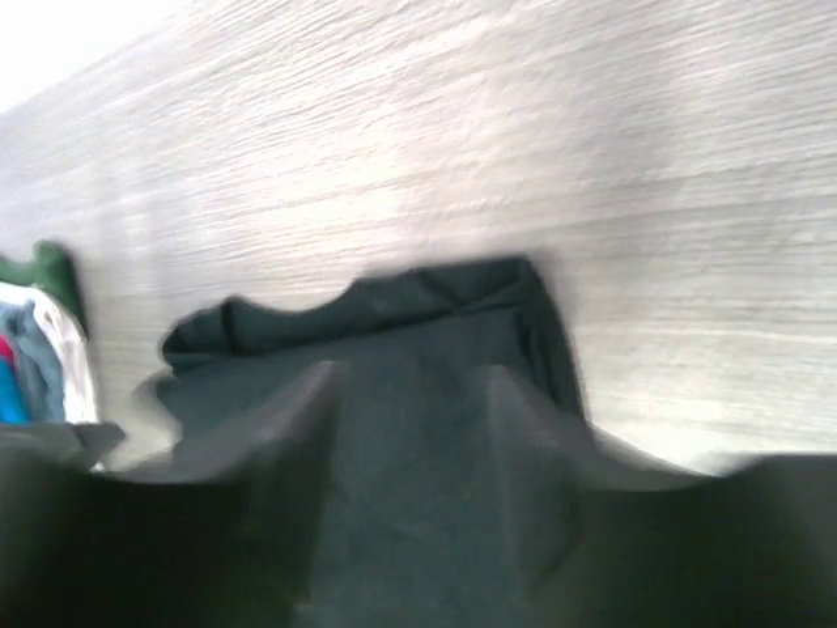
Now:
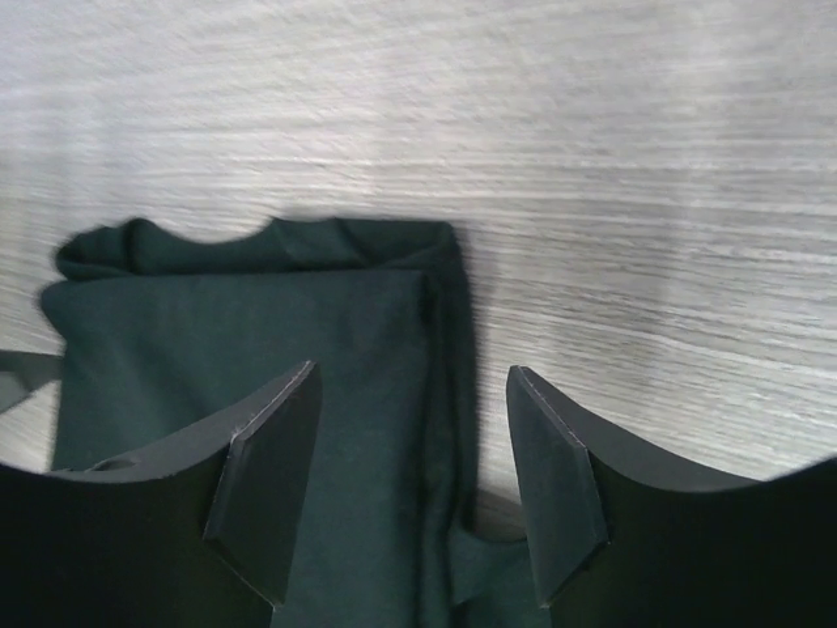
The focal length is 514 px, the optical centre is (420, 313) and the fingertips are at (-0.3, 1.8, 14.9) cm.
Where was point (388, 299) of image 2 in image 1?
[486, 341]
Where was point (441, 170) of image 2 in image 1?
[507, 207]
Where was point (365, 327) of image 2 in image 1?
[467, 371]
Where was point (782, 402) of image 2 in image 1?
out of view
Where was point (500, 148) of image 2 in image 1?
[560, 178]
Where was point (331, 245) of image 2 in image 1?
[416, 295]
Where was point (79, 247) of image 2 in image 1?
[181, 336]
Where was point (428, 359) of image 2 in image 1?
[530, 387]
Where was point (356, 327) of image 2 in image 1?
[457, 370]
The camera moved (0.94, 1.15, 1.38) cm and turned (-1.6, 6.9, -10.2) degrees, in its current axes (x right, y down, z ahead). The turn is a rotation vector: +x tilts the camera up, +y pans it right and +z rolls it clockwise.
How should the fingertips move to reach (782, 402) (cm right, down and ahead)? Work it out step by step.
In image 1: out of view, so can't triangulate
Estimated depth ≈ 15.3 cm
Right of the camera = (x − centre x) × depth ÷ focal length = (782 − 420) × 15.3 ÷ 514 = 10.8 cm
Down from the camera = (y − centre y) × depth ÷ focal length = (402 − 313) × 15.3 ÷ 514 = 2.6 cm
From the fingertips = (right, down, depth) − fingertips = (10.8, 2.6, 15.3) − (-0.3, 1.8, 14.9) = (11.1, 0.8, 0.4) cm
Would closing now pinch that exact spot? no
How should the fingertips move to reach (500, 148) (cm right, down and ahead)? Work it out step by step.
In image 1: (560, 178)
Lens distortion: small
With the camera's turn undone = (560, 178) rotated by (1.6, -6.9, 10.2) degrees = (519, 188)
Shift in y = 188 − 148 = 40 px
Pixels from centre = 188 − 313 = -125 px
Depth = (focal length × move down − pixels from centre × move ahead) ÷ shift = (514 × 1.15 − (-125) × 1.38) ÷ 40 = (591.1 − (-172.5)) ÷ 40 = 763.6 ÷ 40 = 19.1 cm
Right of the camera = (x − centre x) × depth ÷ focal length = (500 − 420) × 19.1 ÷ 514 = 3.0 cm
Down from the camera = (y − centre y) × depth ÷ focal length = (148 − 313) × 19.1 ÷ 514 = -6.1 cm
From the fingertips = (right, down, depth) − fingertips = (3.0, -6.1, 19.1) − (-0.3, 1.8, 14.9) = (3.3, -7.9, 4.2) cm
Would closing now pinch that exact spot? no
